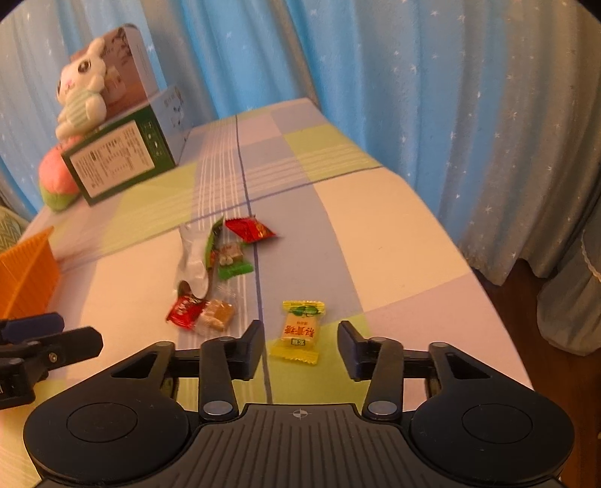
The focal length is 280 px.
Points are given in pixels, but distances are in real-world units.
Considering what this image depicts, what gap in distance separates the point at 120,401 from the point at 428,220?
26.8 cm

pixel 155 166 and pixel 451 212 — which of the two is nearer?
pixel 155 166

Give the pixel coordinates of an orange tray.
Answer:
[26,270]

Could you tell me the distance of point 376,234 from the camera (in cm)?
24.9

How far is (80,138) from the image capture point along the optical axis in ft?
1.177

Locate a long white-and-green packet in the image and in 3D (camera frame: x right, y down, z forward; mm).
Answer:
[195,259], at (-92, -1, 239)

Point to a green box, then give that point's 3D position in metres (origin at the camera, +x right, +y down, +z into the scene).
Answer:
(120, 161), at (-0.311, -0.171, 0.396)

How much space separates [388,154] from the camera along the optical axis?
2.412 feet

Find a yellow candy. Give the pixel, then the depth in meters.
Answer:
(299, 330), 0.188 meters

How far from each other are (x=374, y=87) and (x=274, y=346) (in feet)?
2.270

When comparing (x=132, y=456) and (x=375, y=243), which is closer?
(x=132, y=456)

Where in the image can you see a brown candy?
(218, 314)

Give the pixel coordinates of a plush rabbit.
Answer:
(81, 98)

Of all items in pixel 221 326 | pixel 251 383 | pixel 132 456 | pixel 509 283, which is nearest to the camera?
pixel 132 456

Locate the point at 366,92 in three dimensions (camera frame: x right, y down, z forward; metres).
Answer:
(0.176, -0.444, 0.639)

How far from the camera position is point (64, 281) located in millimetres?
298

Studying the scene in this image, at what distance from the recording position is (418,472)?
1.44 inches

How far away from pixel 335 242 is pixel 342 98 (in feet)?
1.895

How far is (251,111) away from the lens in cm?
58.3

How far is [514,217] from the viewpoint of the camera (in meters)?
0.769

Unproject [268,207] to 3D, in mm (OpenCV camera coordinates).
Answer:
(-34, -58, 305)

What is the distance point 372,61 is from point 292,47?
0.208 metres

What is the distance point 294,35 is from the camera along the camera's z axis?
46.6 cm
